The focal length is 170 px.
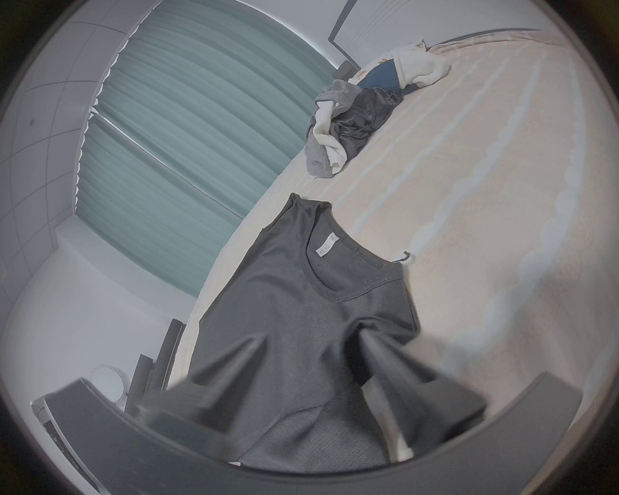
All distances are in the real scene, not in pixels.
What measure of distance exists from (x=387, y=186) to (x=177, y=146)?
6.208 ft

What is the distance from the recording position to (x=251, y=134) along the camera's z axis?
127.7 centimetres

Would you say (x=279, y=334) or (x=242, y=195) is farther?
(x=242, y=195)

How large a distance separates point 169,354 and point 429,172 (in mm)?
2662

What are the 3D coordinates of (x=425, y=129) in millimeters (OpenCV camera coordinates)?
(164, -166, 174)

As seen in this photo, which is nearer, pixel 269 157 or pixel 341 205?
pixel 341 205

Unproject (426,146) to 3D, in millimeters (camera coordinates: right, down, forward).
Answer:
(143, -124, 159)

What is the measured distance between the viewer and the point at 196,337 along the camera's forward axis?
52.9 centimetres

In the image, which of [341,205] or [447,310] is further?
[341,205]

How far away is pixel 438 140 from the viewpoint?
0.146 meters

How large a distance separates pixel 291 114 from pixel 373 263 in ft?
5.389

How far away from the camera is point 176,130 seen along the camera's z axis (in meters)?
1.094

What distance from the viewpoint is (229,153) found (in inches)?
52.27

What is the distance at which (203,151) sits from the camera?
126.8 centimetres

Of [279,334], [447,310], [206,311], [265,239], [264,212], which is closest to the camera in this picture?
[447,310]

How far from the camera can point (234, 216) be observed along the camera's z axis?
166.8 centimetres

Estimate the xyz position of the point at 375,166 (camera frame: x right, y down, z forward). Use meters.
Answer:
(0.099, -0.121, 0.224)

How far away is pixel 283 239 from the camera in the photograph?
31.3 centimetres

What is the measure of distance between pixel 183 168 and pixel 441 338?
197.1 cm

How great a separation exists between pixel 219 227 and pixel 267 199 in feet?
3.663

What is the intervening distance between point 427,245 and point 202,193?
6.145ft

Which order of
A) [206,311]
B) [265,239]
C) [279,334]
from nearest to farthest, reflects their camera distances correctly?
[279,334], [265,239], [206,311]

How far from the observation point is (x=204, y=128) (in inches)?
45.54
